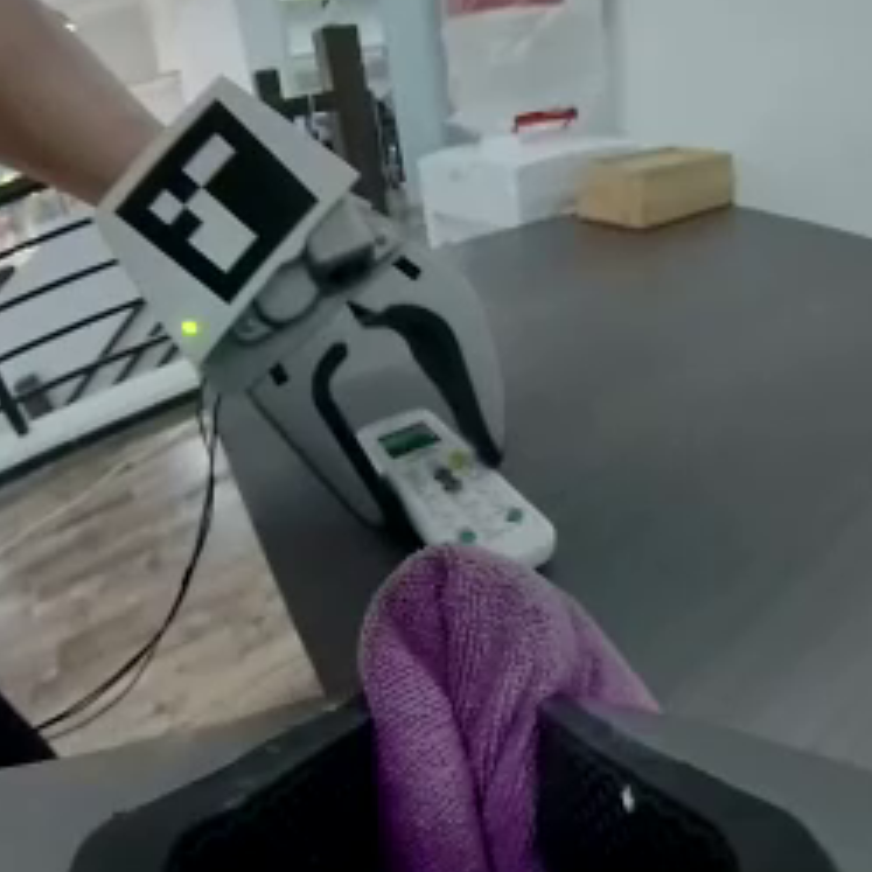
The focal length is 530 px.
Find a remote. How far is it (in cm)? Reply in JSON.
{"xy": [453, 495], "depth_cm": 24.9}
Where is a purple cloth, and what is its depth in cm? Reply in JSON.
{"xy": [471, 639], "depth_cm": 10.3}
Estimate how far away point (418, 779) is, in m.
0.088
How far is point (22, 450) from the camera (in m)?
1.762
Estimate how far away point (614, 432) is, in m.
0.308
